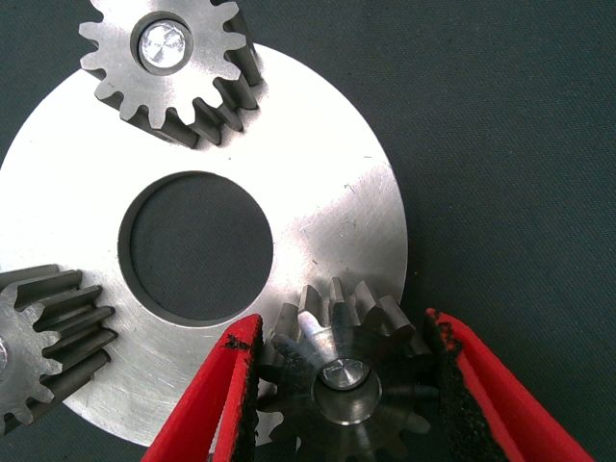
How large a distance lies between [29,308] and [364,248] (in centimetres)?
9.5

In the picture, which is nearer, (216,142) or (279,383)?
(279,383)

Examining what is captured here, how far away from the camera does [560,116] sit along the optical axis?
12.6cm

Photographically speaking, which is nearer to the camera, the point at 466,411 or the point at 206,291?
the point at 466,411

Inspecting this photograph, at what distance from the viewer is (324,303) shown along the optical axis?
96 mm

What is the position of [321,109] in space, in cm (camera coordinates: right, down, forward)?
(0.2, -3.7, 11.8)

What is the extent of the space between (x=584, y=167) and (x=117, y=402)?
178mm

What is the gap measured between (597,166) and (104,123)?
16.6 centimetres

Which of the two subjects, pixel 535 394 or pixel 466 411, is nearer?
pixel 466 411

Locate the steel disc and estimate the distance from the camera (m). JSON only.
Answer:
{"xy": [318, 192], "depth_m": 0.119}

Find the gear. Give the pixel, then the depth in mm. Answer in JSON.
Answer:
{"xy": [350, 372], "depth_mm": 90}

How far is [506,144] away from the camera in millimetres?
126

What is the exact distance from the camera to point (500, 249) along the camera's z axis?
127 millimetres

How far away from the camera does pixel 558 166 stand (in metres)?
0.126

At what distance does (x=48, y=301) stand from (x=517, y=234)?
0.146 metres

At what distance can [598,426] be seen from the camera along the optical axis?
130 millimetres

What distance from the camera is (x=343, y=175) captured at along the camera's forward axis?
0.119 m

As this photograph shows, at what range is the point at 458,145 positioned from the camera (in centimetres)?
12.6

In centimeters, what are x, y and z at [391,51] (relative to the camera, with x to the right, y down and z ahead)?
(2.6, -5.9, 12.5)
